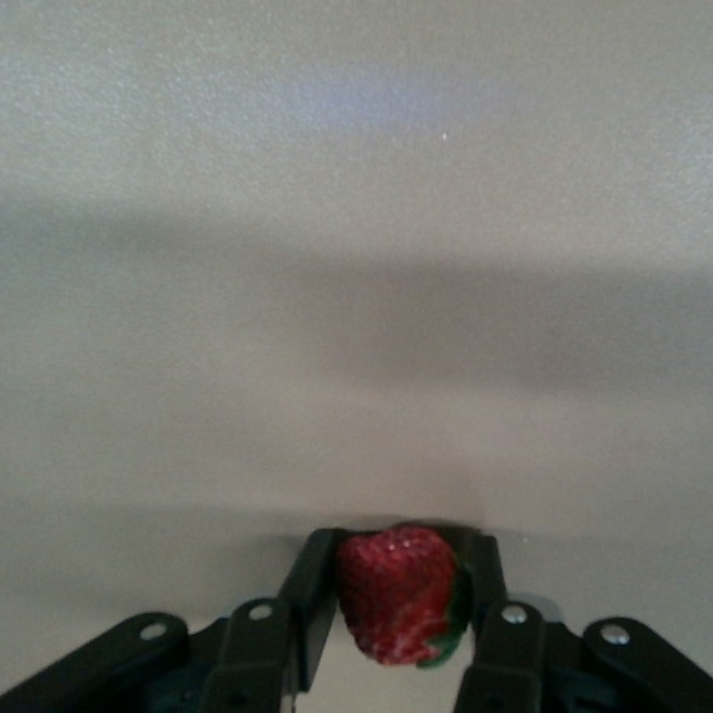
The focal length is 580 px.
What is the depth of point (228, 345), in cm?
13.7
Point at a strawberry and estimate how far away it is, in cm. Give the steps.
Location: (398, 575)
Endpoints: (389, 529), (419, 666)
Span in pixels = √((419 - 389)² + (666 - 529)²) = 140 px
Real span ≈ 3.2 cm
Distance = focal length × real span / span in pixels = 580 × 3.2 / 140 = 13.3 cm
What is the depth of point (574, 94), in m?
0.126
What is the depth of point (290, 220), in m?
0.131
